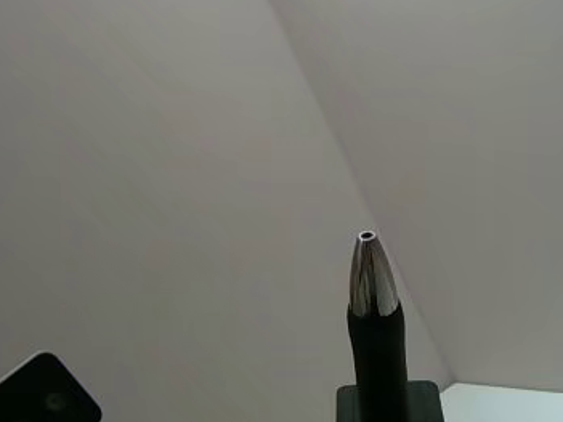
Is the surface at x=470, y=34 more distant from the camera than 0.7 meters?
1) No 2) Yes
1) No
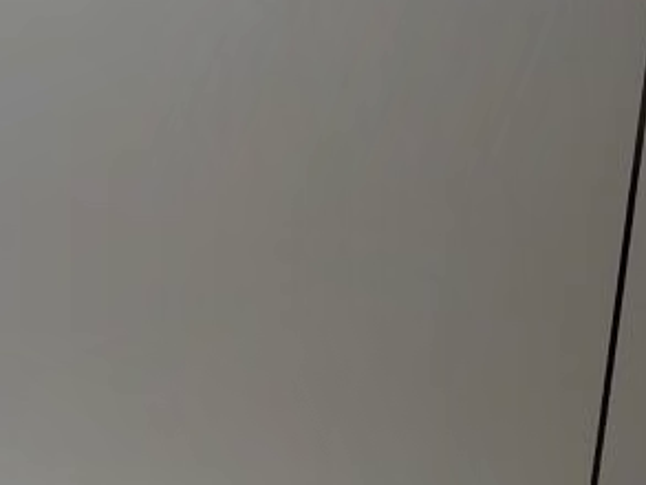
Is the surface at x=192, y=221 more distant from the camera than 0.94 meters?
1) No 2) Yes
1) No
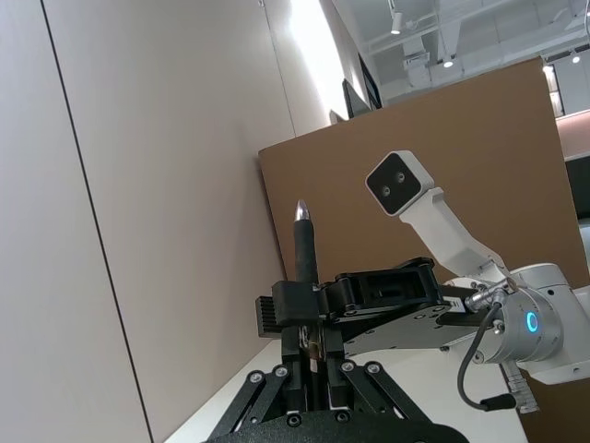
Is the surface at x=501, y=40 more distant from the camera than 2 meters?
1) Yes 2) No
1) Yes
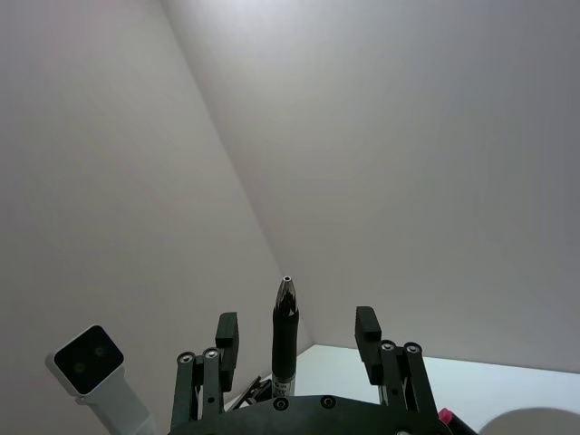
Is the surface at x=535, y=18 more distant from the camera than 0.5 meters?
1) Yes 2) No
2) No
